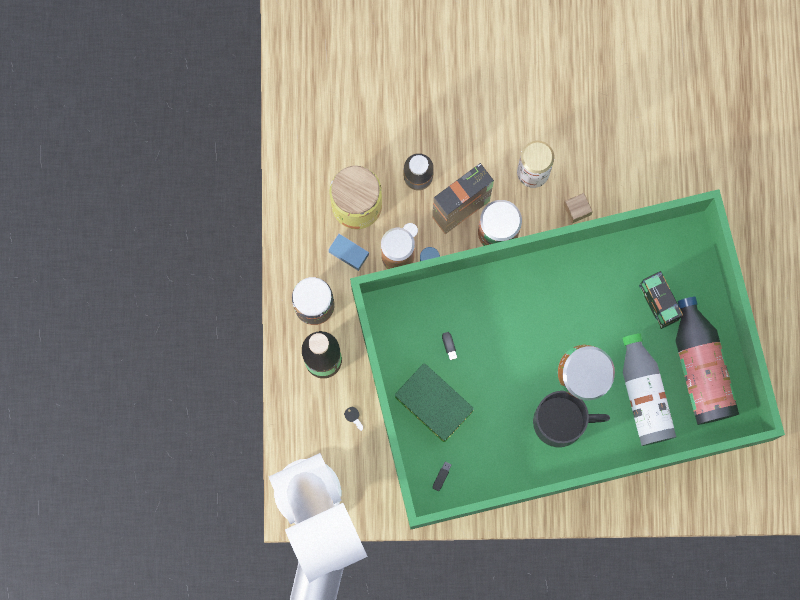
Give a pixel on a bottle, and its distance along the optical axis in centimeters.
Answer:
[646,393], 382.9 centimeters

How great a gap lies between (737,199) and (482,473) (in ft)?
2.004

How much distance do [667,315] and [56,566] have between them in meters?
1.478

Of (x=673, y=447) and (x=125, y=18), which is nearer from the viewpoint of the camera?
(x=673, y=447)

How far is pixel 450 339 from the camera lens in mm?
3889

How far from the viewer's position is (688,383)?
3.844m

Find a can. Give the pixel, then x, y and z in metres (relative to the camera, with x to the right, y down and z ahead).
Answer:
[499,222], at (0.157, -0.122, 3.804)

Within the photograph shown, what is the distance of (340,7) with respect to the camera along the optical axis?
397.6cm

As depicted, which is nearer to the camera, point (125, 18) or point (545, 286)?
point (545, 286)

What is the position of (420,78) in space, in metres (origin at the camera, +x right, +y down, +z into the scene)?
(0.034, -0.363, 3.960)

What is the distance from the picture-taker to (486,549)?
4.698m

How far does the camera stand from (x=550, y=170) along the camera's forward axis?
3.846 meters

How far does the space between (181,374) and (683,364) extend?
4.125 feet

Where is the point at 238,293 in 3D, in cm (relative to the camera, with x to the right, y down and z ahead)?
(-31.9, -1.3, 476.6)

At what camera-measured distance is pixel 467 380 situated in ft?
12.760

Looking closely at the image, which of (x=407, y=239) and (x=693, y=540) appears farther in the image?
(x=693, y=540)

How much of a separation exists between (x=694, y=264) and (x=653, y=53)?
356 millimetres

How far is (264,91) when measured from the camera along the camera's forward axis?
3.957 m

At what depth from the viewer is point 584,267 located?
391.4 centimetres
